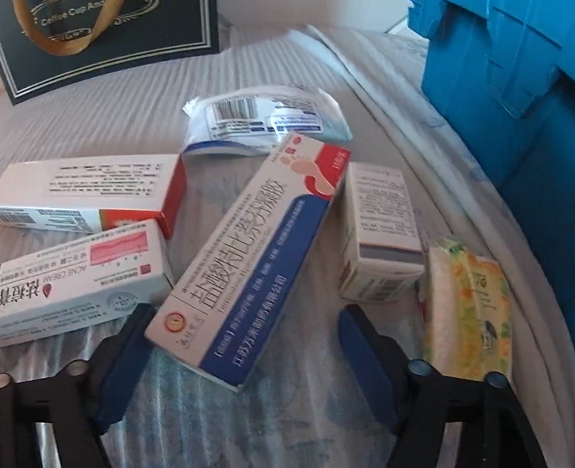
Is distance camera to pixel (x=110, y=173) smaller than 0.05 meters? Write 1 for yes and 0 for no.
0
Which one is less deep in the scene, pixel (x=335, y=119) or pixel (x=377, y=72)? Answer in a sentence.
Of pixel (x=335, y=119) and pixel (x=377, y=72), the one in front from the camera's view is pixel (x=335, y=119).
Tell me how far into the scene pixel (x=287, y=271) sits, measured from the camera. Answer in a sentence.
The camera is separated from pixel (x=287, y=271) by 0.110 meters.
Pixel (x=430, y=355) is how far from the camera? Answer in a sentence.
The range from the camera to pixel (x=430, y=355) is 0.103 meters.
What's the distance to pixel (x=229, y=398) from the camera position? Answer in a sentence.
Relative to the camera, pixel (x=229, y=398) sits at a depth of 0.098 meters.
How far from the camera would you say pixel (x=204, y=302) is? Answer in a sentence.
Pixel (x=204, y=302) sits 0.098 meters from the camera.
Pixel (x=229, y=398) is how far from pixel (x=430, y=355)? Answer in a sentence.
Going straight from pixel (x=430, y=355) to pixel (x=229, y=398) covers 0.082 meters.
